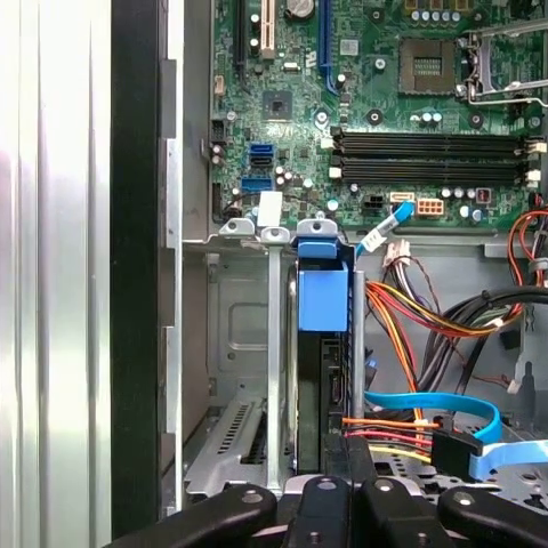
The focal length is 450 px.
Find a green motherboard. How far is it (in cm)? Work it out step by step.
Position in the image: (298, 125)
Opposite edges: (213, 113), (542, 115)
Span in pixels = sqrt((542 - 213)^2 + (115 - 113)^2) = 329 px
Actual span ≈ 24.4 cm
Distance from the camera = focal length * actual span / span in pixels = 450 * 24.4 / 329 = 33.4 cm
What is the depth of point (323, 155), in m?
0.33
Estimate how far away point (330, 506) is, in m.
0.10
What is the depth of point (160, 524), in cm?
9.3
